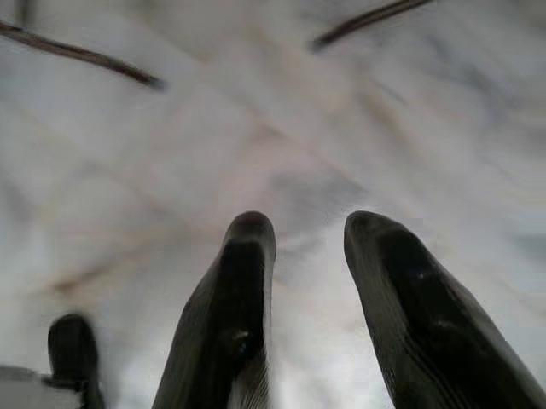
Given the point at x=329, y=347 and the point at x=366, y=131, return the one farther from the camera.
The point at x=366, y=131

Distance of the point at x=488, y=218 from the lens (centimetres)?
73.9 cm

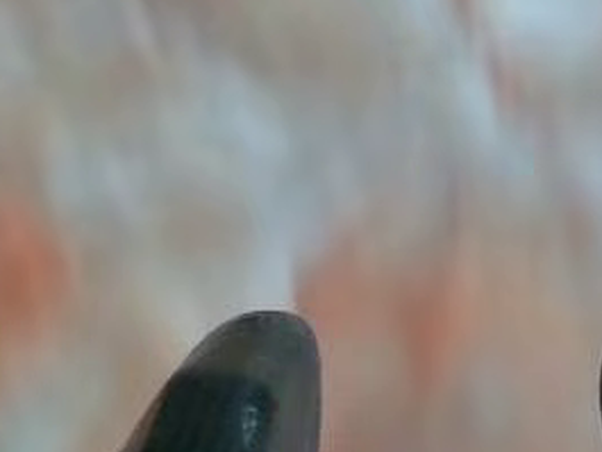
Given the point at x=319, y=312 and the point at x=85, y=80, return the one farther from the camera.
The point at x=85, y=80

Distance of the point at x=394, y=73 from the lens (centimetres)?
29.9 cm

